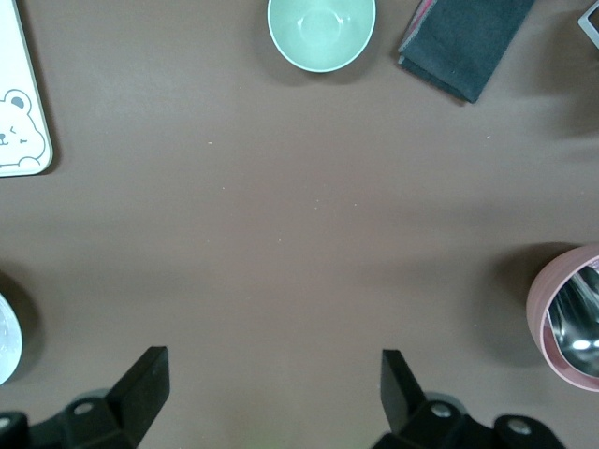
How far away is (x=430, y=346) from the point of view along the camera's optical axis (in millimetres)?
550

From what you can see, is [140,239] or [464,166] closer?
[464,166]

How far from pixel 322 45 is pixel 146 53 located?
0.741ft

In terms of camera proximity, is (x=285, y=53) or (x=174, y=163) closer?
(x=285, y=53)

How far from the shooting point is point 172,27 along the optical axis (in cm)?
45.4

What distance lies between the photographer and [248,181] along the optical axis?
1.633 ft

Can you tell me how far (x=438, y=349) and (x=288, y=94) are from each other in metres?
0.432

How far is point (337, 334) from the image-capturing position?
550 millimetres

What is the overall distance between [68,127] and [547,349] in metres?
0.693

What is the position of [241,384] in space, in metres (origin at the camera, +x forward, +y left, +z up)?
(0.576, 0.097, -0.254)

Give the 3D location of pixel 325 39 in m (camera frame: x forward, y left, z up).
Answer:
(0.444, -0.029, 0.230)

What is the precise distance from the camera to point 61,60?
0.467 m

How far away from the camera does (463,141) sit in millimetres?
477

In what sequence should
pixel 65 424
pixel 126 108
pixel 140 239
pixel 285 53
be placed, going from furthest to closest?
pixel 140 239 → pixel 126 108 → pixel 285 53 → pixel 65 424

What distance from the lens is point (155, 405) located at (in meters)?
0.138

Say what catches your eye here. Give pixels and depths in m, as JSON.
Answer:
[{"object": "pink cup", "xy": [540, 301], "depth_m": 0.446}]

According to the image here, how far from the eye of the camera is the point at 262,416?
0.590 meters

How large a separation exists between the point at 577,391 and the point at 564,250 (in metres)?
0.237
